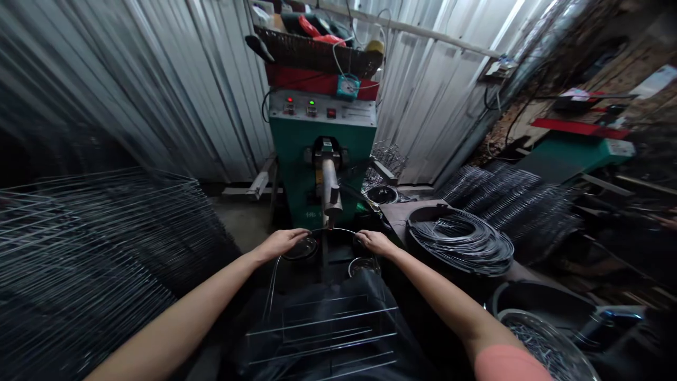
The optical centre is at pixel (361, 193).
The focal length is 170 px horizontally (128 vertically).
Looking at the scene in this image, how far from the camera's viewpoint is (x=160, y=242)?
45.4 centimetres

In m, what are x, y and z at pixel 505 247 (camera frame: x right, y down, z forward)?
(0.530, 0.263, 0.617)

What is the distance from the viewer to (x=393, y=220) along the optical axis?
816 mm

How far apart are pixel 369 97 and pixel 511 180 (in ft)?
4.48

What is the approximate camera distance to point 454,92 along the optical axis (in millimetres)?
1138

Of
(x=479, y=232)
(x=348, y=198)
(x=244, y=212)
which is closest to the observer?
(x=479, y=232)

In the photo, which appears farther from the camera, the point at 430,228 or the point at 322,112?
the point at 430,228

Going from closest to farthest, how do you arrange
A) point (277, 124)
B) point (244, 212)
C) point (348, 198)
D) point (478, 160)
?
point (277, 124) < point (348, 198) < point (244, 212) < point (478, 160)

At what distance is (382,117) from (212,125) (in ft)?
3.50

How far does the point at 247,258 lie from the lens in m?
0.32

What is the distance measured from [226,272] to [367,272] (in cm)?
38.5

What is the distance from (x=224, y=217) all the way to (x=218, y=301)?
1.39m

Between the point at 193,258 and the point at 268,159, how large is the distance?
1.648 ft

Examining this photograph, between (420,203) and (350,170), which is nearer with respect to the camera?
(350,170)

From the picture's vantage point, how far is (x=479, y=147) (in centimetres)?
186.3

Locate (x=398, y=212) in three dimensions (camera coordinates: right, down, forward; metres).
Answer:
(0.193, 0.128, 0.883)

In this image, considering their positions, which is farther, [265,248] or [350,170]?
[350,170]

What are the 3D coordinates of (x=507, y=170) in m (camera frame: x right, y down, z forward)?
(1.202, -0.251, 1.385)

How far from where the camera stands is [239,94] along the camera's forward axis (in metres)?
0.91

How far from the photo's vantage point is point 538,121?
1.27 m

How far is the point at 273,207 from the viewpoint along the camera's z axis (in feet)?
3.36

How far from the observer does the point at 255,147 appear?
3.900 feet

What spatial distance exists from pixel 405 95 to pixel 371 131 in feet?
2.41
